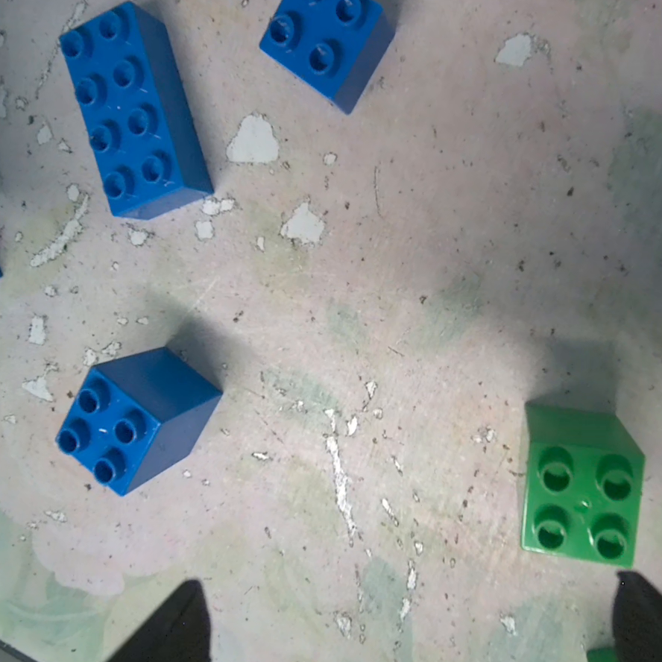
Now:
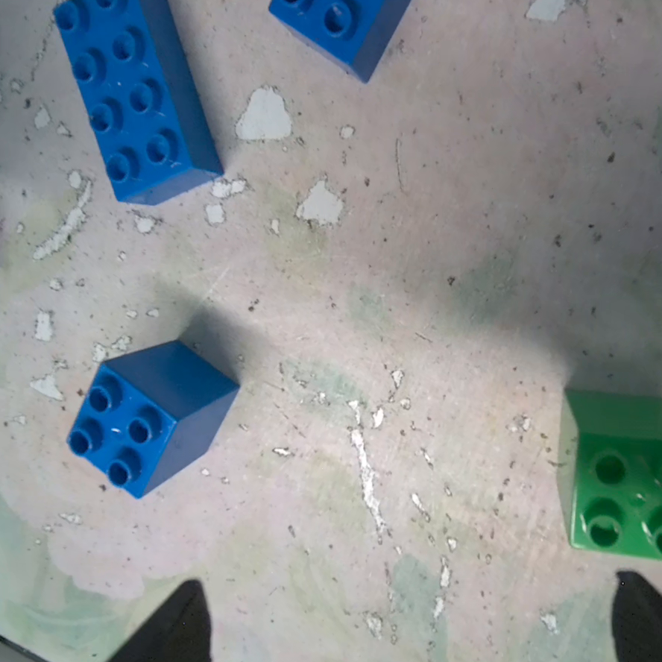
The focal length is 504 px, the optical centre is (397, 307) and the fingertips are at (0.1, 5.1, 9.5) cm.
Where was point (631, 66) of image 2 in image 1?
[589, 110]
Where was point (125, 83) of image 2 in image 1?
[124, 107]
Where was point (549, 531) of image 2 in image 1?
[510, 537]
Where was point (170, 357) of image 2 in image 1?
[157, 363]
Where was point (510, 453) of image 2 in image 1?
[474, 463]
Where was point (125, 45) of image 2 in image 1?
[125, 72]
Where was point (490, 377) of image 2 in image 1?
[457, 391]
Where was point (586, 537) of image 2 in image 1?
[534, 539]
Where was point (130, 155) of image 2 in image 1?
[126, 173]
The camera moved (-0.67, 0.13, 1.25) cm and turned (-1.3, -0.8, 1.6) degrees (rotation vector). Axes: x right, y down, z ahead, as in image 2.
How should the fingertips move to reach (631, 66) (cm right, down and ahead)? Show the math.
In image 1: (589, 110)
Lens distortion: small
Without the rotation = (589, 110) rotated by (1.3, 0.8, -1.6) degrees = (593, 90)
Shift in x = 593 - 631 = -38 px
Pixels from centre = 593 - 397 = 196 px
Depth = (focal length * move right - pixels from centre * move ahead) / shift = (504 * (-0.67) - 196 * 1.25) / (-38) = (-337.68 - 245) / (-38) = -582.68 / (-38) = 15.3 cm
Right of the camera: about 7.1 cm
Down from the camera: about -6.8 cm
Offset = (right, down, depth) - fingertips = (7.1, -6.8, 15.3) - (0.1, 5.1, 9.5) = (7.0, -11.9, 5.8) cm
Is that point where the fingertips would close? no
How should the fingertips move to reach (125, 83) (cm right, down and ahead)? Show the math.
In image 1: (124, 107)
Lens distortion: small
Without the rotation = (124, 107) rotated by (1.3, 0.8, -1.6) degrees = (125, 103)
Shift in y = 103 - 83 = 20 px
Pixels from centre = 103 - 307 = -204 px
Depth = (focal length * move down - pixels from centre * move ahead) / shift = (504 * 0.13 - (-204) * 1.25) / 20 = (65.52 - (-255)) / 20 = 320.52 / 20 = 16.0 cm
Right of the camera: about -8.7 cm
Down from the camera: about -6.7 cm
Offset = (right, down, depth) - fingertips = (-8.7, -6.7, 16.0) - (0.1, 5.1, 9.5) = (-8.8, -11.8, 6.5) cm
Is that point where the fingertips would close? no
